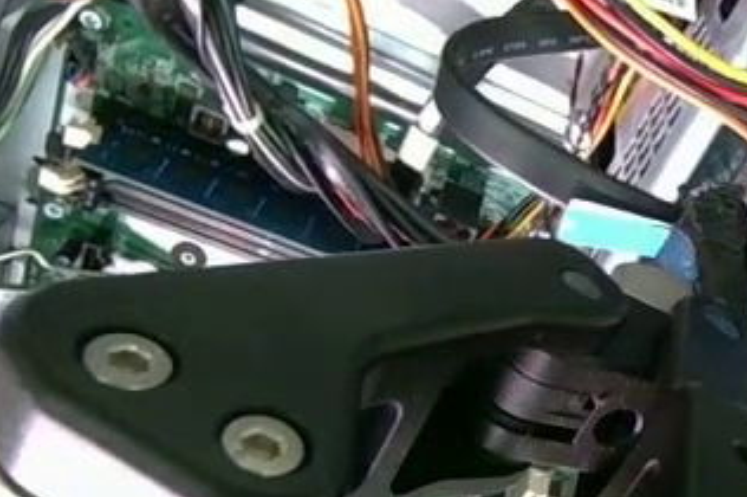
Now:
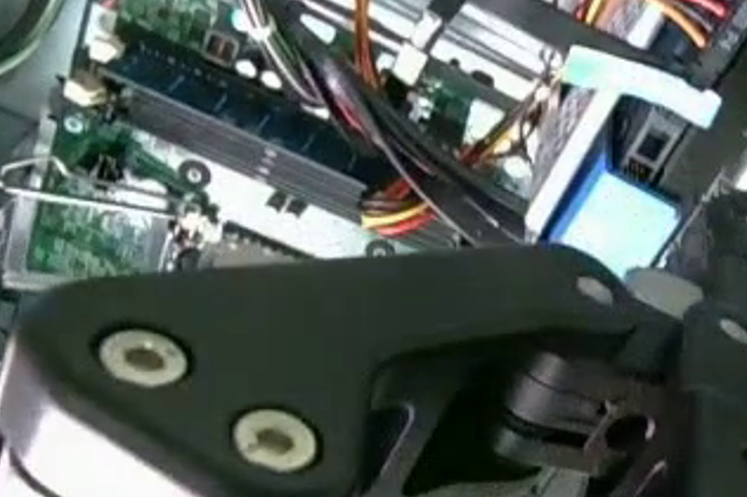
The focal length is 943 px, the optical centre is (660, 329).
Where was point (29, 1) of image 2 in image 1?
out of view
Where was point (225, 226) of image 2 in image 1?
hidden
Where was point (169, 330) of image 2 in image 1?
on the gripper
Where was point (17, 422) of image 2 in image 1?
on the gripper
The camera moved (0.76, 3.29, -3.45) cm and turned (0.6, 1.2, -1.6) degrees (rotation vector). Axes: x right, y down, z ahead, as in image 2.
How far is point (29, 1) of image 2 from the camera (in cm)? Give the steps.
Match in image 1: out of view, so can't triangulate
Estimated depth ≈ 31.7 cm
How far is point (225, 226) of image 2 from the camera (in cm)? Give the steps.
Match in image 1: hidden, so can't triangulate
Estimated depth ≈ 37.1 cm
